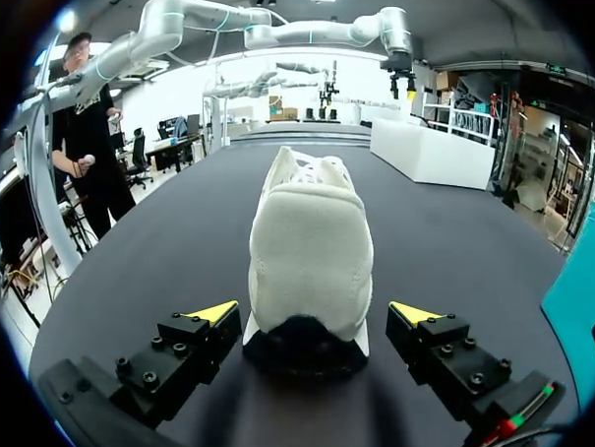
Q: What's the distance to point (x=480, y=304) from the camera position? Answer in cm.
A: 13.9 cm from the camera.
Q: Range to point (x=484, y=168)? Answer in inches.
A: Depth: 16.0 in.
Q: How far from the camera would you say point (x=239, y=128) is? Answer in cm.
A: It's roughly 407.0 cm from the lens.
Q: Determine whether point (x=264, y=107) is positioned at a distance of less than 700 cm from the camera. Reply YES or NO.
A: YES
